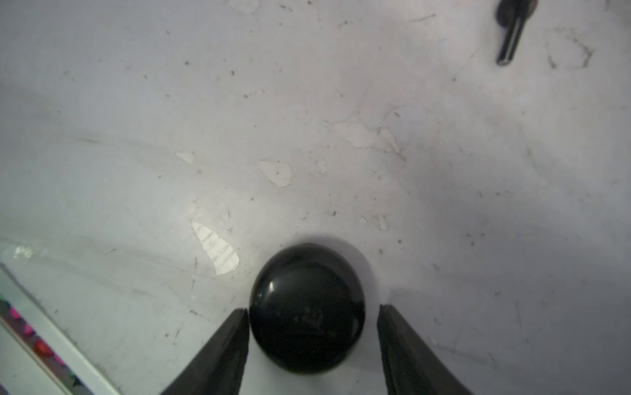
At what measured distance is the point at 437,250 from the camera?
0.351ft

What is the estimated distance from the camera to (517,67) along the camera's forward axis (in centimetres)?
11.0

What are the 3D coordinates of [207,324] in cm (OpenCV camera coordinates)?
(-5.0, 6.0, 10.7)

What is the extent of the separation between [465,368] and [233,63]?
0.589 feet

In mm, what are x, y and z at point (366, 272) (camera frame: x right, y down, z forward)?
(27, 37, 107)

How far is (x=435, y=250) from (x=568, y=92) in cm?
9.8

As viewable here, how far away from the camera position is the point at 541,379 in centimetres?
10.4

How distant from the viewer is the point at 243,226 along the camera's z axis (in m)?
0.11

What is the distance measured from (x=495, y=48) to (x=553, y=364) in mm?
145

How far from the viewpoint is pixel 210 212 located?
0.360 feet

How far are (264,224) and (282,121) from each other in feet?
0.16

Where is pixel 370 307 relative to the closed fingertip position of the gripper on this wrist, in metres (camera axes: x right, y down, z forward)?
(0.029, 0.002, 0.012)

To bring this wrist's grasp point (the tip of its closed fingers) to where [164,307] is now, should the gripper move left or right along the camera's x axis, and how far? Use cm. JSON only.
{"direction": "left", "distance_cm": 7.1}

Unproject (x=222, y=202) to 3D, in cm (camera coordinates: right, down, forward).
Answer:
(-4.4, 0.5, 11.0)

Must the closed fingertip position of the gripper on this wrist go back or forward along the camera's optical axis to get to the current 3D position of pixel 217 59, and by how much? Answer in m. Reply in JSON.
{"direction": "forward", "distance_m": 0.019}

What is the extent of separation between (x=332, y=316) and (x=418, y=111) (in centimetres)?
9.8

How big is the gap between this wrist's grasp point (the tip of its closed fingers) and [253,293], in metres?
0.03

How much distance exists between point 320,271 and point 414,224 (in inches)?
2.01

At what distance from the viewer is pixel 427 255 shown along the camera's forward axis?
0.11m

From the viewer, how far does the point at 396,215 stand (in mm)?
108

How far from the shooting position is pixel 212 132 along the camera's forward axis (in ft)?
0.36

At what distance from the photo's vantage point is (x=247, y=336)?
0.306 feet
